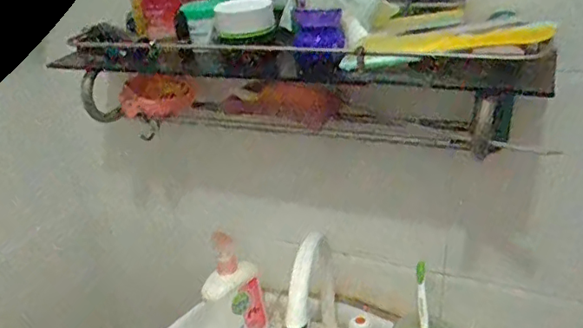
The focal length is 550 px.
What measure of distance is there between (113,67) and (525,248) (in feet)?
1.894

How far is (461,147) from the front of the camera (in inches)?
22.78

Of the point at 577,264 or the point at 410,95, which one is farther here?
the point at 577,264

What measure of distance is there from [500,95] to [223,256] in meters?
0.455

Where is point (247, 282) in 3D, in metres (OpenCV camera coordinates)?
(-0.066, 0.177, 0.819)

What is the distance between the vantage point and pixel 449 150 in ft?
1.935

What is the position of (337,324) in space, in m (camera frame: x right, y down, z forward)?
(0.067, 0.236, 0.806)

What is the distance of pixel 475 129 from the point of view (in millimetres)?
551

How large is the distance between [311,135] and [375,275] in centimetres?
27.4

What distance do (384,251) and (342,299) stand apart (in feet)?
0.417

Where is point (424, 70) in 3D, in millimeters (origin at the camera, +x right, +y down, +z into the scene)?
(127, -89, 524)

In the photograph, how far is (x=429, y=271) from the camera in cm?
77.5

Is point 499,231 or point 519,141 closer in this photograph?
point 519,141

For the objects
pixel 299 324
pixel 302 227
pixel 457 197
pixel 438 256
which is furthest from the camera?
pixel 302 227

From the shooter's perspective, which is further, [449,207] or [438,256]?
[438,256]

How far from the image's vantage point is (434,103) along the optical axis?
54.7 cm

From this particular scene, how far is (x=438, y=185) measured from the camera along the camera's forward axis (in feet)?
2.149

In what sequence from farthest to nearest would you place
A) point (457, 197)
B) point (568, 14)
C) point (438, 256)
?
1. point (438, 256)
2. point (457, 197)
3. point (568, 14)

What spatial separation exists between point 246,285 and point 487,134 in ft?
1.420

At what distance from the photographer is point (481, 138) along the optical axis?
55.7 centimetres

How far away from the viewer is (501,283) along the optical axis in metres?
0.760

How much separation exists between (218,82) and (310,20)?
14.9 centimetres

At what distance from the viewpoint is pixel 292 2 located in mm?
613
